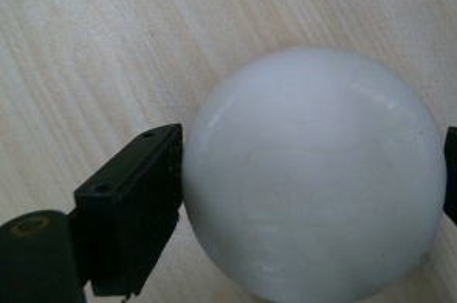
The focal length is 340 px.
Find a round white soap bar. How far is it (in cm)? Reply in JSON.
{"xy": [313, 161], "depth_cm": 7.7}
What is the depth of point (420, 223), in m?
0.077
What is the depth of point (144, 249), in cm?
7.2
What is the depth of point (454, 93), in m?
0.111
